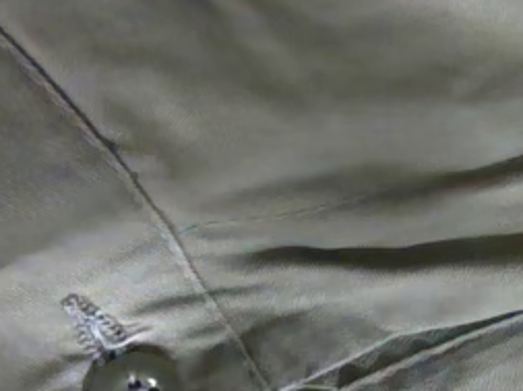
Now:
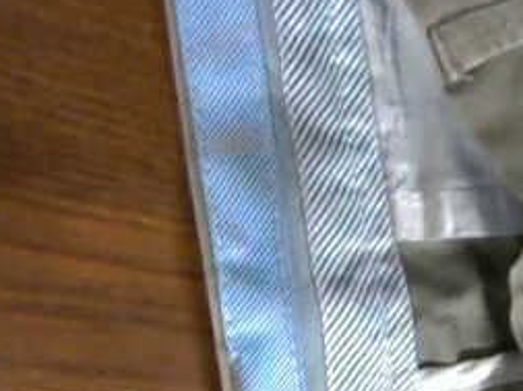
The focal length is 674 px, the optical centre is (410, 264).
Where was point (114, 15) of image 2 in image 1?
out of view
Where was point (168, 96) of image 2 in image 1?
out of view
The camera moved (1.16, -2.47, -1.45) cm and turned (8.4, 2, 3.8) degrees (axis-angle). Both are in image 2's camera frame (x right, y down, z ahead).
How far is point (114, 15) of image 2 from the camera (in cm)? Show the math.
Match in image 1: out of view, so can't triangulate
Estimated depth ≈ 13.0 cm
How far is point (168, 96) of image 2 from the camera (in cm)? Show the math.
Match in image 1: out of view, so can't triangulate
Estimated depth ≈ 13.5 cm
